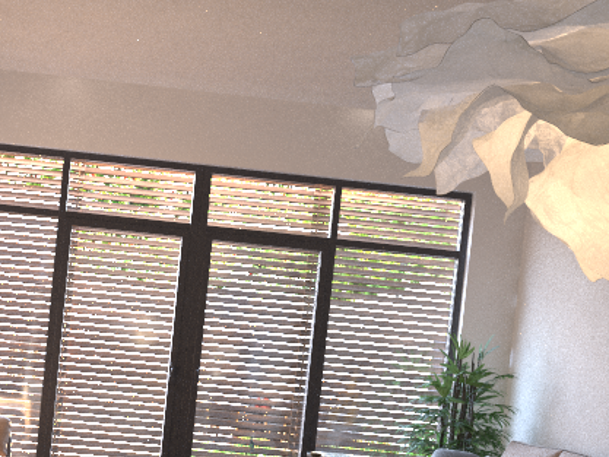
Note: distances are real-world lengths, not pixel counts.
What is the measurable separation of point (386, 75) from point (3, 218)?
873 cm

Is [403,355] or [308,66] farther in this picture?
[403,355]

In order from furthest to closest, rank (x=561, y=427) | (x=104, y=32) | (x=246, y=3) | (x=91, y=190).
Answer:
(x=91, y=190), (x=561, y=427), (x=104, y=32), (x=246, y=3)

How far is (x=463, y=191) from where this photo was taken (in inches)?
444

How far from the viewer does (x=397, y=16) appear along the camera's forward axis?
8115mm

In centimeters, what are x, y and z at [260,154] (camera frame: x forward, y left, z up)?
(1095, 37, 61)

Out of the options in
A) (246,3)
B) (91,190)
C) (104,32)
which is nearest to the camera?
(246,3)

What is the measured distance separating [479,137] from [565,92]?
0.91ft

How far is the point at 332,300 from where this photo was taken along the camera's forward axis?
438 inches

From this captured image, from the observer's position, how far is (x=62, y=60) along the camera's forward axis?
986 cm

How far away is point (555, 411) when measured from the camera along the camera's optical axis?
9.96 m

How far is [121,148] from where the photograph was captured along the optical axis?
1076 centimetres

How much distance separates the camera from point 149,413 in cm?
1076

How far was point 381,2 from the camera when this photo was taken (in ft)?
25.7

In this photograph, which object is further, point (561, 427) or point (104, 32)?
point (561, 427)

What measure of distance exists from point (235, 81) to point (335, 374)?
2.65m

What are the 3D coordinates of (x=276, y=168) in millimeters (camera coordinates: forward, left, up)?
(10964, 238, 488)

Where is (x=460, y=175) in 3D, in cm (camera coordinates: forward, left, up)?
(291, -33, 11)

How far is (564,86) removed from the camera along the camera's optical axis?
90.7 inches

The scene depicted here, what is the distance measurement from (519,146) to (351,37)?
20.9ft

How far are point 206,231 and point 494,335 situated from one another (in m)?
2.50

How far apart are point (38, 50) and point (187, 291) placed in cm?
241

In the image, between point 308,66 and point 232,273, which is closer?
point 308,66
